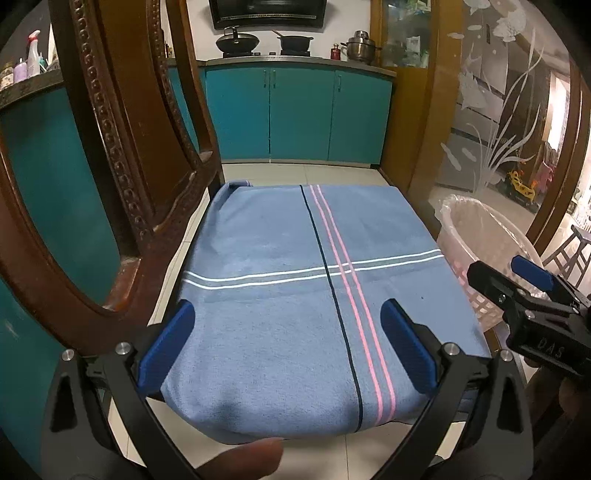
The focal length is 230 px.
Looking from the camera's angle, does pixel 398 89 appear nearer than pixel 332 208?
No

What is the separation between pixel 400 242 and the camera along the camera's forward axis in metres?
0.336

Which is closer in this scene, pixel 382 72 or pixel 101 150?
pixel 101 150

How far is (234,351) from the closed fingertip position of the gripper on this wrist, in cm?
12.6

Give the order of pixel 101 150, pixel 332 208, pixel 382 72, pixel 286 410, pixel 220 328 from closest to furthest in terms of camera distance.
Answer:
pixel 101 150 < pixel 286 410 < pixel 220 328 < pixel 332 208 < pixel 382 72

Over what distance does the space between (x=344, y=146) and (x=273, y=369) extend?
1580mm

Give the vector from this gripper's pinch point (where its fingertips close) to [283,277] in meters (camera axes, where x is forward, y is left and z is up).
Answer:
(0.158, 0.003, -0.015)

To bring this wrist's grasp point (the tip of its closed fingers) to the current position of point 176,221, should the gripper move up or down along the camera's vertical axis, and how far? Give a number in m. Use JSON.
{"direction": "up", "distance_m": 0.054}

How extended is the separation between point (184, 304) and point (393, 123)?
5.475 ft

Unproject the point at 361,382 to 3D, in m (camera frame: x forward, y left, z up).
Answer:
(0.182, -0.073, -0.142)

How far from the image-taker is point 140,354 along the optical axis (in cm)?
6.1

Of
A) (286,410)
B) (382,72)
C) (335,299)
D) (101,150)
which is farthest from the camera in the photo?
(382,72)

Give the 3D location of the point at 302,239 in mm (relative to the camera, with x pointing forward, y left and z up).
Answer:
(343, -24, -2)

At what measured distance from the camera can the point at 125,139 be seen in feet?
0.509

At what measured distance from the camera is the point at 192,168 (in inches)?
11.98

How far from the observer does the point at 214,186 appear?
0.416m

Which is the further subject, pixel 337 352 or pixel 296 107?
pixel 296 107

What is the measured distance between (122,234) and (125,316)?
0.242 feet

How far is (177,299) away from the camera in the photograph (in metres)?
0.242

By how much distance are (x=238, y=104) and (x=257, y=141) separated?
0.295 m

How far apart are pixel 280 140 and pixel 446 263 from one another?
1.399 m

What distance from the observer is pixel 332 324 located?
0.236 metres

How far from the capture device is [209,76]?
113.1cm

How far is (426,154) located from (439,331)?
1.132 m

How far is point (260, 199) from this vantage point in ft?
1.400

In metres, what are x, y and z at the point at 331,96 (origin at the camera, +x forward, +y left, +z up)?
(1.256, -0.296, 0.928)

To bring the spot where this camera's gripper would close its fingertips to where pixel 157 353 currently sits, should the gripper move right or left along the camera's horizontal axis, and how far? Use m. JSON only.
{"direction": "left", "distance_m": 0.048}
